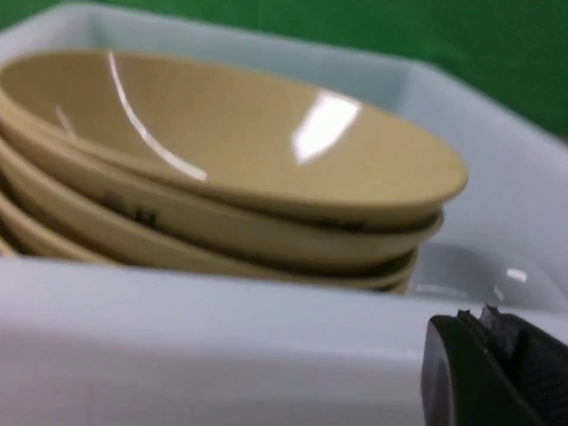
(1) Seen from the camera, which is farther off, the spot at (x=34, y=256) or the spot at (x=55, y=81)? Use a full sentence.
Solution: Of the spot at (x=34, y=256) and the spot at (x=55, y=81), the more distant from the viewpoint is the spot at (x=55, y=81).
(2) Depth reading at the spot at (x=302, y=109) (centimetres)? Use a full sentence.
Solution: Looking through the camera, the spot at (x=302, y=109) is about 35.7 cm away.
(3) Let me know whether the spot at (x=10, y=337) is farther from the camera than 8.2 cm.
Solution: yes
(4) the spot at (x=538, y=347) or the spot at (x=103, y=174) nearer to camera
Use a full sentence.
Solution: Checking the spot at (x=538, y=347) against the spot at (x=103, y=174), the one with less depth is the spot at (x=538, y=347).
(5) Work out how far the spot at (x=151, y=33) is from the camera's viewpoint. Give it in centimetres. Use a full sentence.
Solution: The distance from the camera to the spot at (x=151, y=33) is 55.3 cm.
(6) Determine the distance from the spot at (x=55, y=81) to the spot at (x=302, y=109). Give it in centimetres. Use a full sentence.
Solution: The spot at (x=302, y=109) lies at a distance from the spot at (x=55, y=81) of about 15.3 cm.
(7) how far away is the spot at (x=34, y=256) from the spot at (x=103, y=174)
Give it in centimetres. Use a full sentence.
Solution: A straight line from the spot at (x=103, y=174) to the spot at (x=34, y=256) would be 5.5 cm long.
